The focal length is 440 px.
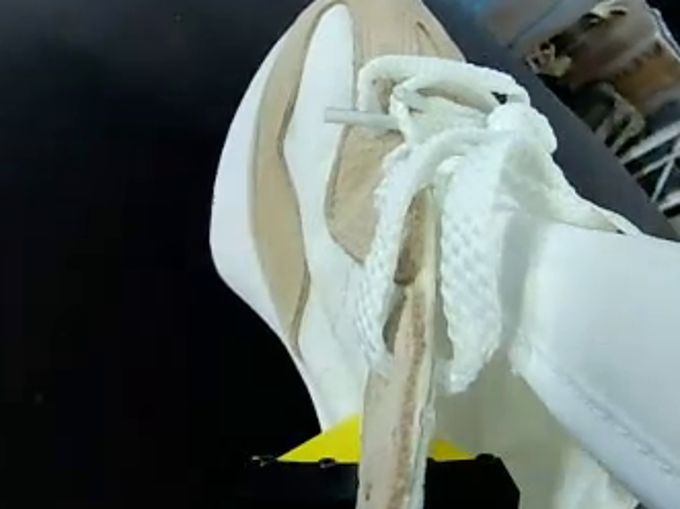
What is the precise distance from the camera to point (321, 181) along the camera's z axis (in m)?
0.109

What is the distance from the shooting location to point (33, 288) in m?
0.163

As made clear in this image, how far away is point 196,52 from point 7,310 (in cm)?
18.4

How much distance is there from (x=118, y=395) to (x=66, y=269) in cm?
6.1

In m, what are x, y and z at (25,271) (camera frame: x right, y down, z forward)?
(-0.147, 0.008, 0.164)

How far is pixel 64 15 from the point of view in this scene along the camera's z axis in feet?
0.682

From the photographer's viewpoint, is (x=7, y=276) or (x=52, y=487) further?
(x=7, y=276)

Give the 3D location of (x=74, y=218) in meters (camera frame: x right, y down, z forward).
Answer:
(-0.129, -0.017, 0.182)

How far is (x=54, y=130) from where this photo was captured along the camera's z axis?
7.42 inches

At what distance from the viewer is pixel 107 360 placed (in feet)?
0.556

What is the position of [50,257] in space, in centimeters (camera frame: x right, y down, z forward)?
(-13.6, 0.2, 17.1)

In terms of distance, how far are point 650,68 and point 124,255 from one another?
82.22 inches

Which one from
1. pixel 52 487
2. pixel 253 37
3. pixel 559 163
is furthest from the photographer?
pixel 559 163

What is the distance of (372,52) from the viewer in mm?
110

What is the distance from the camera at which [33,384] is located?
0.493ft

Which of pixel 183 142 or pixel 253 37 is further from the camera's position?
pixel 253 37

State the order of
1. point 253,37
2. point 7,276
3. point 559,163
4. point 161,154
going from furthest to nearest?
1. point 559,163
2. point 253,37
3. point 161,154
4. point 7,276

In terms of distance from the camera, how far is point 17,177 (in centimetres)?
17.3

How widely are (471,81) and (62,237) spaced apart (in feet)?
0.608

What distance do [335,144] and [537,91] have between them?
0.386m

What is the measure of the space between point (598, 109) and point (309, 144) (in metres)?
1.971

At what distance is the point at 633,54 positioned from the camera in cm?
144.2

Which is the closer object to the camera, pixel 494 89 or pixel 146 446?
pixel 494 89
